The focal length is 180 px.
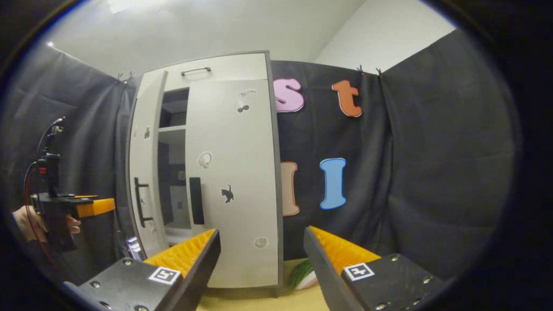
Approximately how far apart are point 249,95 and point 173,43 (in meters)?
2.136

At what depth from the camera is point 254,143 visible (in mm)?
494

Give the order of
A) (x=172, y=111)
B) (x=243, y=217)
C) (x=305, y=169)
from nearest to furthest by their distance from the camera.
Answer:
1. (x=243, y=217)
2. (x=172, y=111)
3. (x=305, y=169)

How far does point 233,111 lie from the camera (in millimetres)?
496

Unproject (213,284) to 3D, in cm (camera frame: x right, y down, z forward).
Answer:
(-21.4, 53.5, 42.2)

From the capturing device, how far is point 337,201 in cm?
94.7

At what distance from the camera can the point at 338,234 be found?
3.079 feet

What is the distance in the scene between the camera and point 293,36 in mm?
1794

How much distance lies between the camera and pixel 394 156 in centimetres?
96.3

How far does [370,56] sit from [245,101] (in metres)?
1.480

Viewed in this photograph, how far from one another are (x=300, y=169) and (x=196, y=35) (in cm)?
219.1

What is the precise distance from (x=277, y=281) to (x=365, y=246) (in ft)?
2.789

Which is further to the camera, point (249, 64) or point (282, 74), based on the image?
point (282, 74)

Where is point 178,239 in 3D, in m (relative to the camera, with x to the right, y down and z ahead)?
(-0.376, 0.374, 0.516)

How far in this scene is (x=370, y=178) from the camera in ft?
3.121

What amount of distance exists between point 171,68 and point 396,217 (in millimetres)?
1530

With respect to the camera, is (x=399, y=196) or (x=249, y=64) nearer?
(x=249, y=64)

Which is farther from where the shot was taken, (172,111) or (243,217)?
(172,111)

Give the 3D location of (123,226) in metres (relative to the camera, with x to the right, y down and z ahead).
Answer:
(-0.843, 0.451, 0.588)

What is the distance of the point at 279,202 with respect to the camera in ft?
1.589

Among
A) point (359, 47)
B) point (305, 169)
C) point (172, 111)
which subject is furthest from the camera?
point (359, 47)

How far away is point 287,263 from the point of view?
32.72 inches

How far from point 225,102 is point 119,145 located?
719 millimetres
